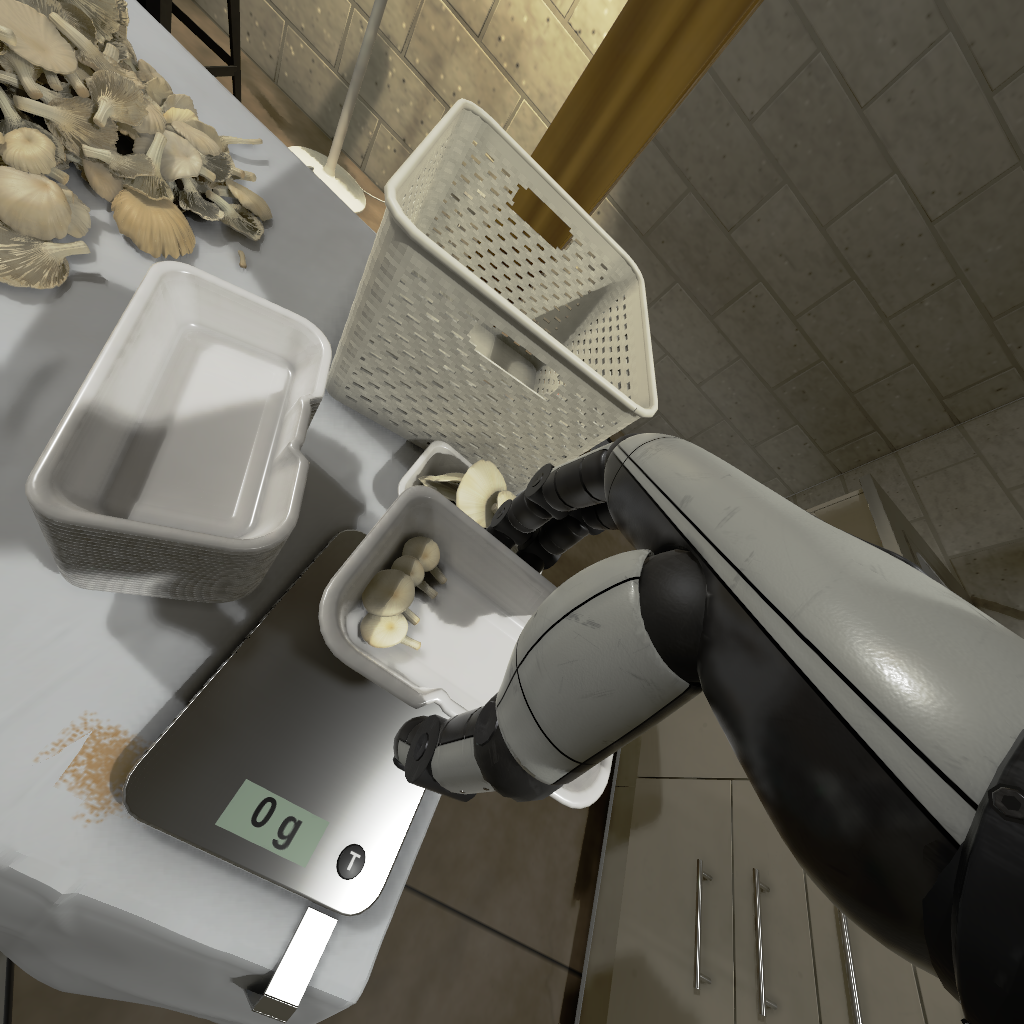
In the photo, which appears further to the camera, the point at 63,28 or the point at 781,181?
the point at 781,181

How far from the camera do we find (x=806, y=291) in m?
1.703

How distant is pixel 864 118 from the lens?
1362 mm

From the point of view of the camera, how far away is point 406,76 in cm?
167.2

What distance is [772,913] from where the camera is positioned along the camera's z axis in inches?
32.24

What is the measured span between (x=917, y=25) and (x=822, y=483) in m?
1.640

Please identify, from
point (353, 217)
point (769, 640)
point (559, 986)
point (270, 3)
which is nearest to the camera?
point (769, 640)

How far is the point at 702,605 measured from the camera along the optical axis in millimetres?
93

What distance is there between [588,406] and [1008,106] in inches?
77.54

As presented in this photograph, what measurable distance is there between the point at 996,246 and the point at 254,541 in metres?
2.348

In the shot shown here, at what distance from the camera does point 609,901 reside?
44.53 inches

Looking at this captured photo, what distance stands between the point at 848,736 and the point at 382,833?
324 mm

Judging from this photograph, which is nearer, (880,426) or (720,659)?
(720,659)

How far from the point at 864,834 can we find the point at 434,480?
1.238 feet

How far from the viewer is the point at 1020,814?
49 millimetres

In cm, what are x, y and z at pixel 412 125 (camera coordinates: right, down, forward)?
(-41.2, -160.0, 177.1)

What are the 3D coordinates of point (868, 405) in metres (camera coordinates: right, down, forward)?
(1.582, -0.473, 1.898)

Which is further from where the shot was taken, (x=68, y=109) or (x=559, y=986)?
(x=559, y=986)

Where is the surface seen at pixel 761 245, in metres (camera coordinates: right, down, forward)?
(0.965, -1.031, 1.655)

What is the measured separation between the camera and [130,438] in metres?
0.229

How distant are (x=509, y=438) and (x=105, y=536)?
321 millimetres

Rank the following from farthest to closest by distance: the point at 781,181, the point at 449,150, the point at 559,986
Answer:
the point at 781,181 > the point at 559,986 > the point at 449,150

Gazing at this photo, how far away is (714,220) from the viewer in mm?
1653
